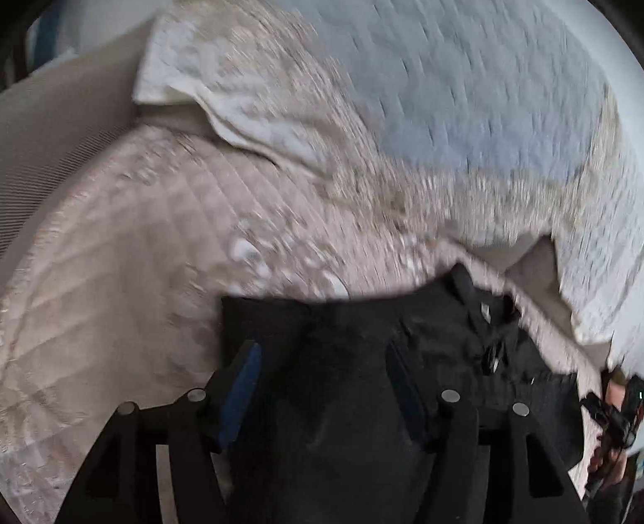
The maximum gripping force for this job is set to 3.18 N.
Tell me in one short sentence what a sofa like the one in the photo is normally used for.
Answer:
It is normally used for sitting on.
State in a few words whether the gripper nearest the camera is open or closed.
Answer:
It is open.
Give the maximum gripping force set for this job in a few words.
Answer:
3.18 N
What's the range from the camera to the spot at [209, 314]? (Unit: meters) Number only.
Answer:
0.16
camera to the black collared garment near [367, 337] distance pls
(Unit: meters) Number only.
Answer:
0.18
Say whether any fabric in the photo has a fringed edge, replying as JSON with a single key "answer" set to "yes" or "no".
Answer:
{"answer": "yes"}
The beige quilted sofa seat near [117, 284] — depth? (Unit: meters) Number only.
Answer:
0.14
